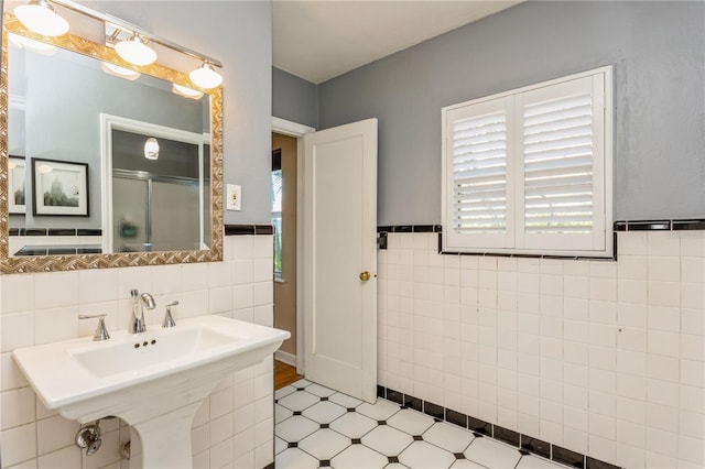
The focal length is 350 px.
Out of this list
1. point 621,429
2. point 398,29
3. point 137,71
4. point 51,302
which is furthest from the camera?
point 398,29

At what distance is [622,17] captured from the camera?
1720 millimetres

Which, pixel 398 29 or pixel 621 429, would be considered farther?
pixel 398 29

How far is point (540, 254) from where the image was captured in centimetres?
196

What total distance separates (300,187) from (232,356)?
210 cm

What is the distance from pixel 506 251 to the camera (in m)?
2.08

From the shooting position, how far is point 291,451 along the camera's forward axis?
2.01 meters

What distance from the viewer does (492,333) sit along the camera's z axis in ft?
7.00

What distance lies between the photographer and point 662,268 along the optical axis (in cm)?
163

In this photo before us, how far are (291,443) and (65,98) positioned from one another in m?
2.03

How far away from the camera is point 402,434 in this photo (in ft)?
7.13

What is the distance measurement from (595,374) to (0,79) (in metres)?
2.75

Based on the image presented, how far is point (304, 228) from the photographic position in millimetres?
3020

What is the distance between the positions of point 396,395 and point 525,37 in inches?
97.2

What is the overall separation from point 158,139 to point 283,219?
79.4 inches

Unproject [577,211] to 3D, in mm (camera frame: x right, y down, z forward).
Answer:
(1172, -117, 1831)

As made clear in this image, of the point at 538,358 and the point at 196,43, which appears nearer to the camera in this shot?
the point at 196,43

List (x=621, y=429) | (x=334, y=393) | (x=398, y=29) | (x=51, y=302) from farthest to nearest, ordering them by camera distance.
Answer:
(x=334, y=393)
(x=398, y=29)
(x=621, y=429)
(x=51, y=302)

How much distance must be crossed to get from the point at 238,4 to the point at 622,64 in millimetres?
1911

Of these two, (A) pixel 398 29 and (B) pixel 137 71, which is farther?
(A) pixel 398 29

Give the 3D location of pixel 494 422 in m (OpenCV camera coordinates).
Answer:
(0.86, 1.14, 2.13)

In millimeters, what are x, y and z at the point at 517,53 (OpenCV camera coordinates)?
(961, -1058, 2055)

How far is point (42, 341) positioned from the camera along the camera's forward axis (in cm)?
118
